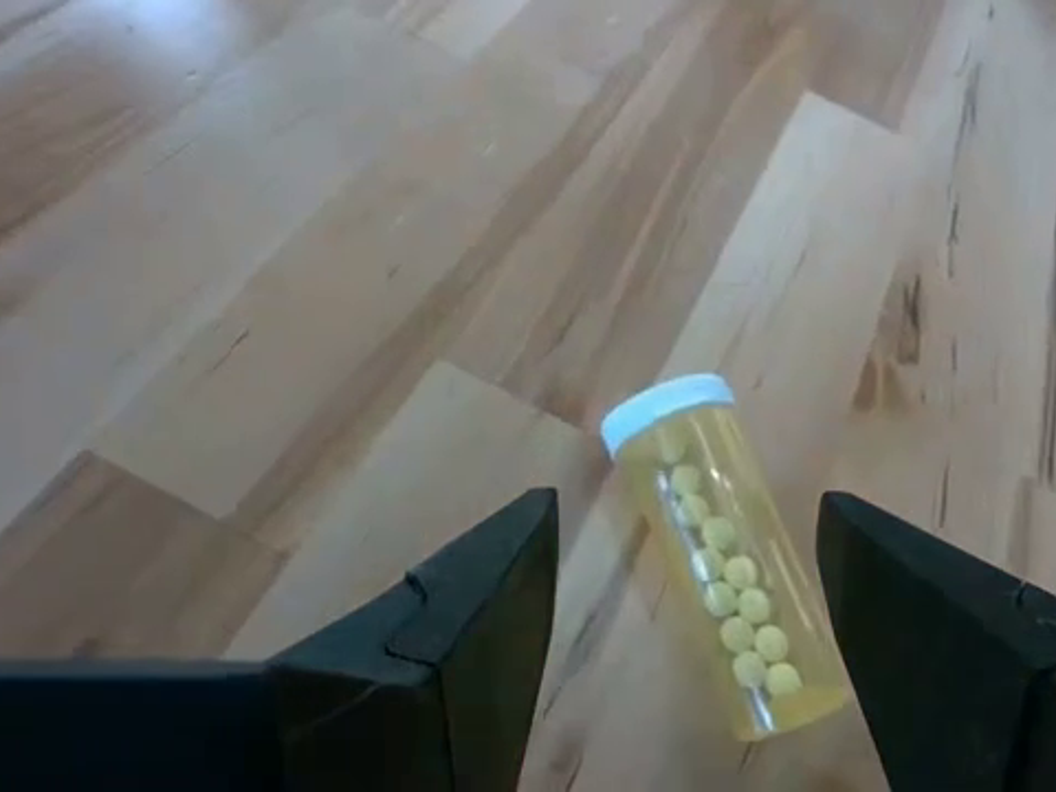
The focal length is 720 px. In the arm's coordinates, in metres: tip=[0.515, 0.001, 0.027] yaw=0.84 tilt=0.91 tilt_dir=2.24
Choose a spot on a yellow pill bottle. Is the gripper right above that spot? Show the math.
Yellow pill bottle: at (687, 465)
Where the gripper would land: (650, 592)
Gap right in the image ≈ 0.004 m
Gap up in the image ≈ 0.021 m
Image right, in the arm's axes = (cos(yaw), sin(yaw)) = (cos(0.84), sin(0.84)) = (0.667, 0.745)
Image up, in the arm's axes = (-sin(yaw), cos(yaw)) = (-0.745, 0.667)
Move = gap right × image right + gap up × image up = 0.004 × (0.667, 0.745) + 0.021 × (-0.745, 0.667) = (-0.013, 0.017) m
Target = tip + move = (0.515, 0.001) + (-0.013, 0.017) = (0.502, 0.018) m
Distance to move = √((-0.013)² + 0.017²) = 0.021 m
Lined up (within 0.02 m)? 0.021 ≥ 0.02, so no
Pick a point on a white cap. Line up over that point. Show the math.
White cap: at (687, 392)
Where the gripper would land: (650, 592)
Gap right in the image ≈ 0.002 m
Gap up in the image ≈ 0.032 m
Image right, in the arm's axes = (cos(yaw), sin(yaw)) = (cos(0.84), sin(0.84)) = (0.667, 0.745)
Image up, in the arm's axes = (-sin(yaw), cos(yaw)) = (-0.745, 0.667)
Move = gap right × image right + gap up × image up = 0.002 × (0.667, 0.745) + 0.032 × (-0.745, 0.667) = (-0.023, 0.023) m
Target = tip + move = (0.515, 0.001) + (-0.023, 0.023) = (0.492, 0.024) m
Distance to move = √((-0.023)² + 0.023²) = 0.033 m
Already lined up (within 0.02 m)? 0.033 ≥ 0.02, so no
